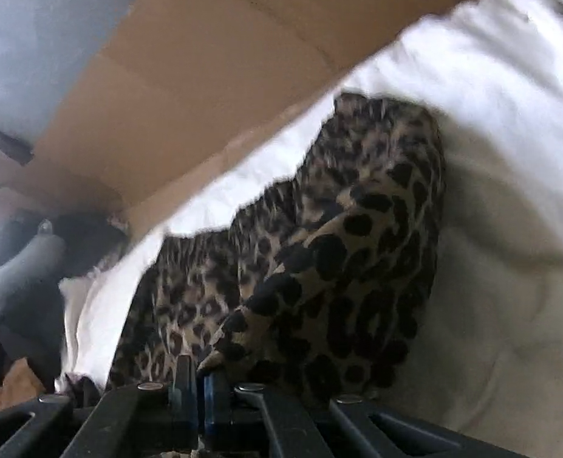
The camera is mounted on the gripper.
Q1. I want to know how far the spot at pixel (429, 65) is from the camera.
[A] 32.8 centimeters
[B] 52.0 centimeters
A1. [A] 32.8 centimeters

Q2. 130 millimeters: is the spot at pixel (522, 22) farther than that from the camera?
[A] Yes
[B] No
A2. [A] Yes

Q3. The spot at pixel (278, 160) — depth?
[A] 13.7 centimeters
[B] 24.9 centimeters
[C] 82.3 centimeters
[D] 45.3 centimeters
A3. [D] 45.3 centimeters

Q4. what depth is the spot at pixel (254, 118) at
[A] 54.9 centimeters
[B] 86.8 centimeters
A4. [A] 54.9 centimeters

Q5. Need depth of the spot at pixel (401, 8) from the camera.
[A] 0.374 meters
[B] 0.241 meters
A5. [A] 0.374 meters

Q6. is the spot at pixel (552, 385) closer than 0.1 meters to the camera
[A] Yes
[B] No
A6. [B] No

